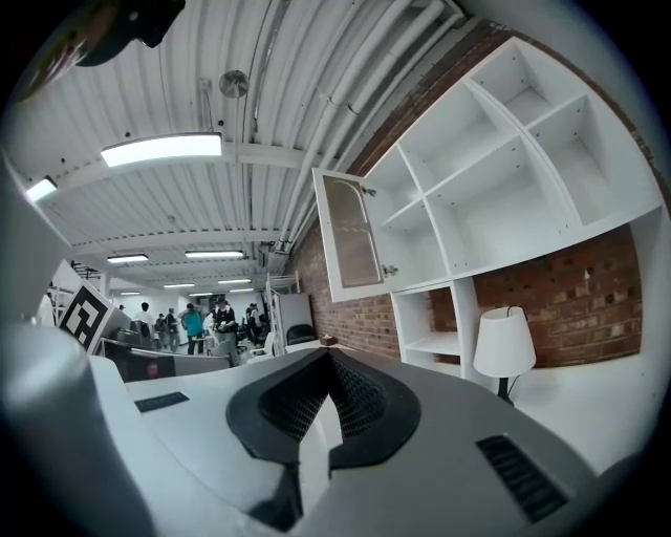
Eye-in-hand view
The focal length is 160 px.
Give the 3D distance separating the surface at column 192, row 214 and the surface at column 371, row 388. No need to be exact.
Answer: roughly 320 cm
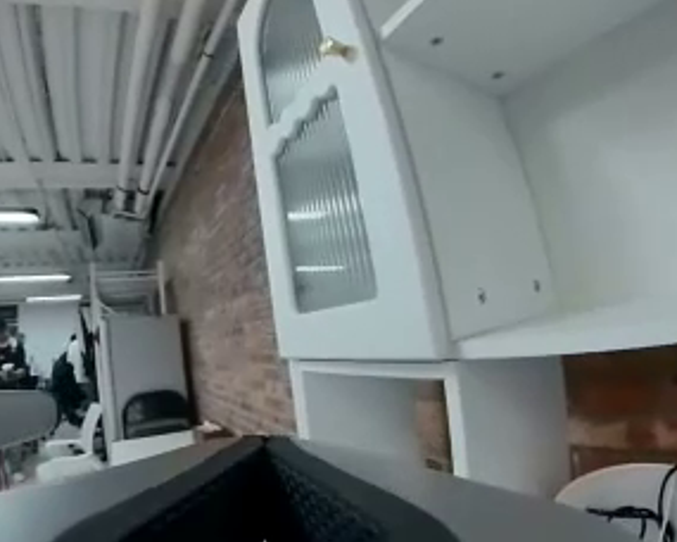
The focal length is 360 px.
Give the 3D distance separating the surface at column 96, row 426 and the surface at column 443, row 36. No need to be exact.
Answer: roughly 300 cm
